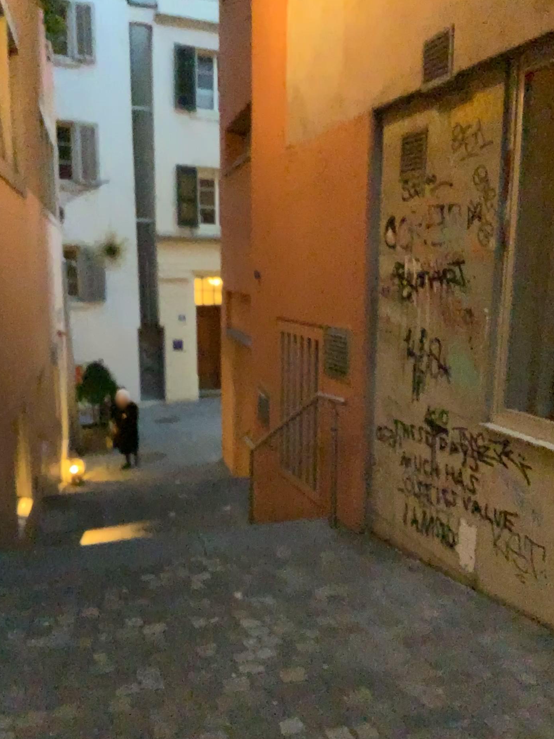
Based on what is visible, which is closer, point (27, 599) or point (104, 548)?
point (27, 599)

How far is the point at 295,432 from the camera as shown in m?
4.80

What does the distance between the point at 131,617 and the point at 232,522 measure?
59.0 inches

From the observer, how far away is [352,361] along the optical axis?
411 centimetres

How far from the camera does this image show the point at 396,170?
3598 millimetres

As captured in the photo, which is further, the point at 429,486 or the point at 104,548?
the point at 104,548

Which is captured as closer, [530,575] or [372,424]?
[530,575]

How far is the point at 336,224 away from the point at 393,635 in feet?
8.41

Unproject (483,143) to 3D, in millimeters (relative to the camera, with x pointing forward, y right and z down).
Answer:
(2945, 957, -1048)

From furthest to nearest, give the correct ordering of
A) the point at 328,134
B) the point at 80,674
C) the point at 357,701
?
the point at 328,134, the point at 80,674, the point at 357,701

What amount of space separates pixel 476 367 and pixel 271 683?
169 cm

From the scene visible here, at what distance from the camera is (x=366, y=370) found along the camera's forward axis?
4060 mm

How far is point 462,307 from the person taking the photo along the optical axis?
3.14 meters

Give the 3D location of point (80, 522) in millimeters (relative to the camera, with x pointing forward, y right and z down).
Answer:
(4486, -1384, 1077)

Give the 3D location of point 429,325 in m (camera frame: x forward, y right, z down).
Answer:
(3.41, 0.82, -0.24)

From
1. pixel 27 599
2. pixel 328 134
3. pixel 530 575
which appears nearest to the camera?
pixel 530 575

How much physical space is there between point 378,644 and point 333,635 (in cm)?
20

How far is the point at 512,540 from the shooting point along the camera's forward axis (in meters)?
2.88

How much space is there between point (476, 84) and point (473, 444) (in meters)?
1.71

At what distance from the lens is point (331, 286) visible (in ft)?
14.1

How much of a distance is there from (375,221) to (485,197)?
0.98 meters

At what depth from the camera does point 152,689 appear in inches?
93.0

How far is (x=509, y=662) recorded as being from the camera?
2.45 meters
